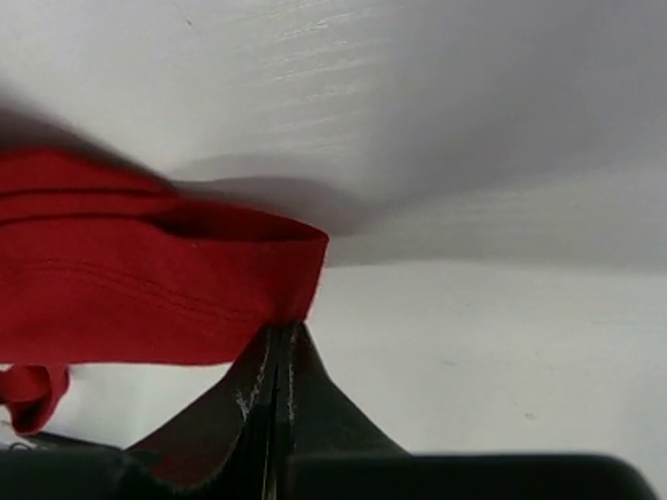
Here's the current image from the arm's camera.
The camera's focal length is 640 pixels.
[request] Which of the spot at pixel (527,410) and the spot at pixel (454,444) is the camera farther from?
1) the spot at pixel (527,410)
2) the spot at pixel (454,444)
[reply] 2
[request] Which is farther out, the spot at pixel (381,238) or the spot at pixel (57,28)?
1) the spot at pixel (57,28)
2) the spot at pixel (381,238)
[reply] 2
[request] Find how much deeper the spot at pixel (214,327) is than the spot at pixel (187,426) in this image.
1) 0.373 meters
2) 0.079 meters
3) 0.809 meters
4) 0.172 meters
[reply] 2
[request] Measure the spot at pixel (527,410) to the spot at pixel (187,426), straight line.
1) 0.170 meters
2) 0.353 meters
3) 0.735 meters
4) 0.082 meters
[reply] 1
[request] distance camera the spot at pixel (356,23)
1) 0.055 meters
2) 0.101 meters
[reply] 2
[request] Between the spot at pixel (454,444) and the spot at pixel (57,28), how far is it?
1) 0.079 meters
2) 0.238 meters
3) 0.137 meters
[reply] 2
